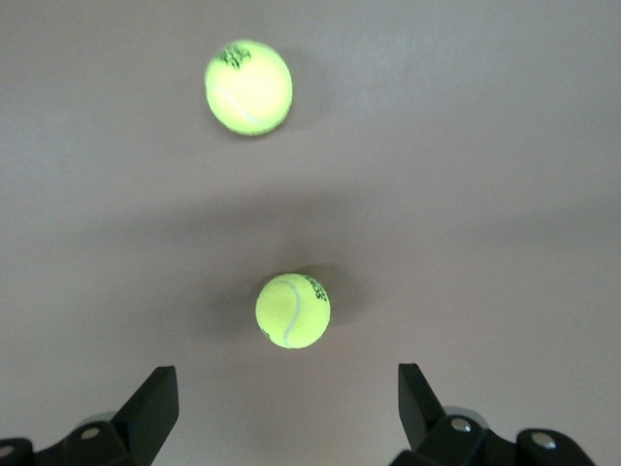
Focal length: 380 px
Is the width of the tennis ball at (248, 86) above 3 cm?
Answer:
Yes.
